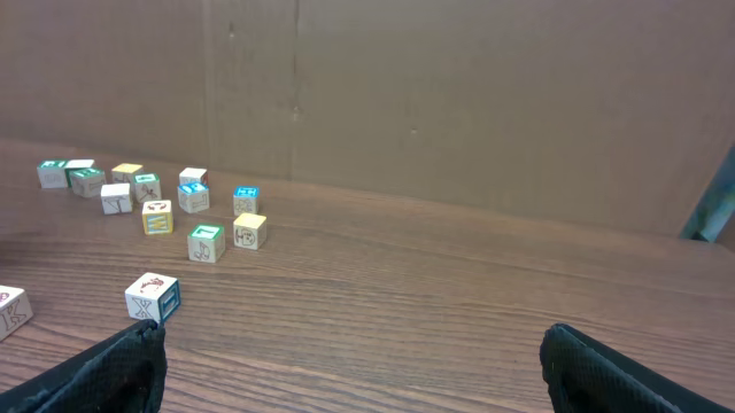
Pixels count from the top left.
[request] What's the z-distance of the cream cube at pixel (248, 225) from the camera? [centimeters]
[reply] 43.3
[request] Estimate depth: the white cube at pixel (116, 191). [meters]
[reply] 0.470
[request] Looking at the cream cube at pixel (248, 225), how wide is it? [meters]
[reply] 0.037
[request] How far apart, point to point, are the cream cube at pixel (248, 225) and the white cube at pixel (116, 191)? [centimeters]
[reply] 18.9
